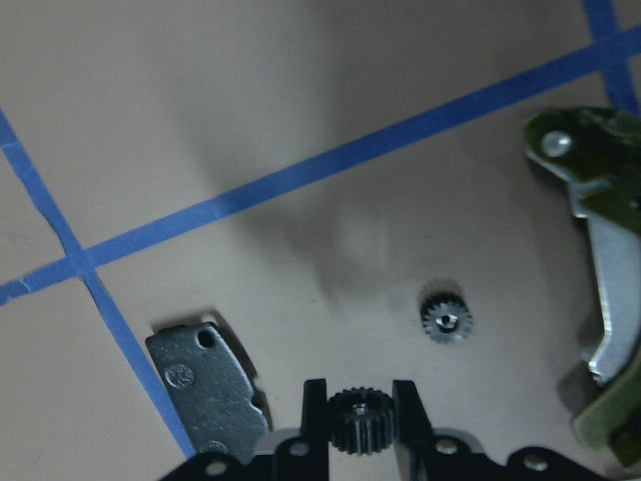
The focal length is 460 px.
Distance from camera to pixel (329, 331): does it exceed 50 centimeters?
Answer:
no
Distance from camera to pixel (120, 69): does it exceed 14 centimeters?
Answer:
yes
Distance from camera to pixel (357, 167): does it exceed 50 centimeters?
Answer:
no
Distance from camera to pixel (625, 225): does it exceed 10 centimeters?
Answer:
yes
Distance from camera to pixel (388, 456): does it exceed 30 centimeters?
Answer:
no
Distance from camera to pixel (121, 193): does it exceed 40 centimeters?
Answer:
no
